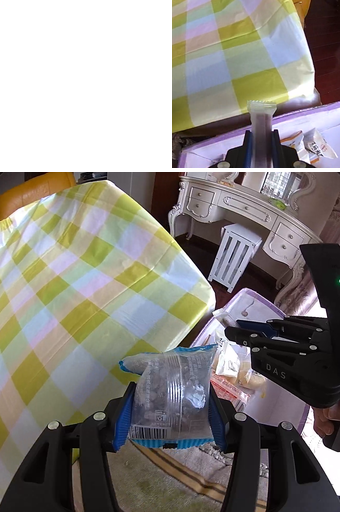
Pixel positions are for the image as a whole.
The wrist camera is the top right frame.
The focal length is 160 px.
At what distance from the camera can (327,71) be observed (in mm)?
943

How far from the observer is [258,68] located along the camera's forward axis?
194mm

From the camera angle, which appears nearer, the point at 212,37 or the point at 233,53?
the point at 233,53

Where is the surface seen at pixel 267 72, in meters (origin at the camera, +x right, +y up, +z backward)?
(0.014, 0.014, -0.190)

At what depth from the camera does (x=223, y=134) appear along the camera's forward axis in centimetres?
18.8

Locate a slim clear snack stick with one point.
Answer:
[261,133]

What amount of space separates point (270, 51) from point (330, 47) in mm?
1032

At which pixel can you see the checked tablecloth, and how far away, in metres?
[201, 30], 0.250 metres

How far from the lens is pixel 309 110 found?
18.4 cm

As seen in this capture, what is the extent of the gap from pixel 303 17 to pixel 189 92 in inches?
38.83

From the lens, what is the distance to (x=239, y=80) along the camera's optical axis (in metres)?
0.185

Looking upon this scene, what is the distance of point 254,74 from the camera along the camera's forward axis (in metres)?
0.189

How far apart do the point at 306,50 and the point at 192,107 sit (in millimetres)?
153

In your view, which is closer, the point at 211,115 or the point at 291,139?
the point at 211,115

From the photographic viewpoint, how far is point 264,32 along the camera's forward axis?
0.732ft

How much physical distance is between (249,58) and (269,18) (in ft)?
0.231

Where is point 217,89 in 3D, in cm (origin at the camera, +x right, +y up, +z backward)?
(-4.5, -0.6, -18.1)

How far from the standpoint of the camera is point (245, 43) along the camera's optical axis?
0.221 m

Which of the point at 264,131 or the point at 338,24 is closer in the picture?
the point at 264,131
